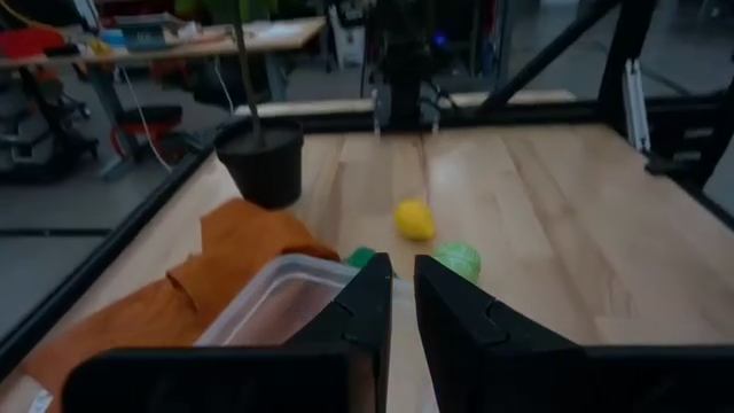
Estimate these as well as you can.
Question: From the orange cloth seen at [162, 317] to the yellow toy lemon seen at [414, 219]: what is the 3D move in camera-relative left/right, up/down and forward/back? (Unit: meters)
Answer: 0.251 m to the right, 0.092 m up and 0.067 m forward

Question: Quick check: is the yellow toy lemon more than 0.02 m wide?
Answer: Yes

